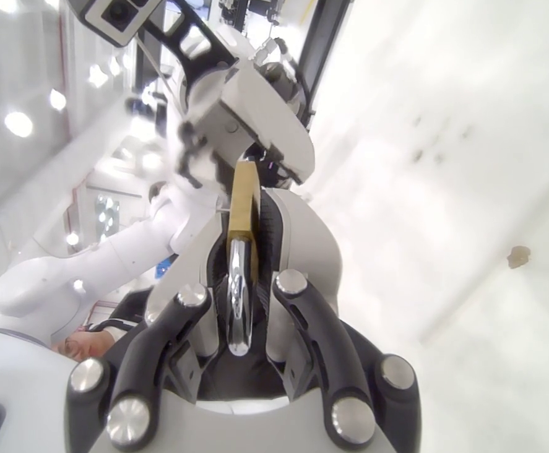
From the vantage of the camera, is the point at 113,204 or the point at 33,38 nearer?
the point at 33,38

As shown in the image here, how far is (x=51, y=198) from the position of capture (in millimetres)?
4182

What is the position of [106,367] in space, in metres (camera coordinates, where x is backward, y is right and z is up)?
(-0.069, -0.041, -0.035)

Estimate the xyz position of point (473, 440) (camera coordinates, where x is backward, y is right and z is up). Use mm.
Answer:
(-179, 119, -128)

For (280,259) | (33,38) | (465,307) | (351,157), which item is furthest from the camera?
(33,38)

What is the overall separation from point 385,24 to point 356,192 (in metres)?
0.203

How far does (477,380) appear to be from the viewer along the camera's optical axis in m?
0.185

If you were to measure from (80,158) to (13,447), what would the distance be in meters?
5.360

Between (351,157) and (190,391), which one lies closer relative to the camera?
(190,391)

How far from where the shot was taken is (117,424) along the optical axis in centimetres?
5.5

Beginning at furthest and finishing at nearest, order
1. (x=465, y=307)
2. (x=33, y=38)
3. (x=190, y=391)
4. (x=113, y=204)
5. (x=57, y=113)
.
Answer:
(x=113, y=204), (x=57, y=113), (x=33, y=38), (x=465, y=307), (x=190, y=391)

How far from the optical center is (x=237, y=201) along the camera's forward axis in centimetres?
11.4

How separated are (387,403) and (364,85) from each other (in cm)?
39.2

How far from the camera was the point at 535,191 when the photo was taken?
170 mm

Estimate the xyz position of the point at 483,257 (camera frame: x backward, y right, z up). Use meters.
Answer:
(-0.195, 0.131, -0.020)

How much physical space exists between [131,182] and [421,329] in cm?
566.3

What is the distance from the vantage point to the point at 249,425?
2.33 inches

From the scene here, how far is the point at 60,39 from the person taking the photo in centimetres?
384.7

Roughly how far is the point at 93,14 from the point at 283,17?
3.673 metres

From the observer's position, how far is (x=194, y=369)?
81mm

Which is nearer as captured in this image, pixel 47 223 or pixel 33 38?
pixel 33 38

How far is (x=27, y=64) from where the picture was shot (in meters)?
3.502

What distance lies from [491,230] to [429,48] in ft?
0.596
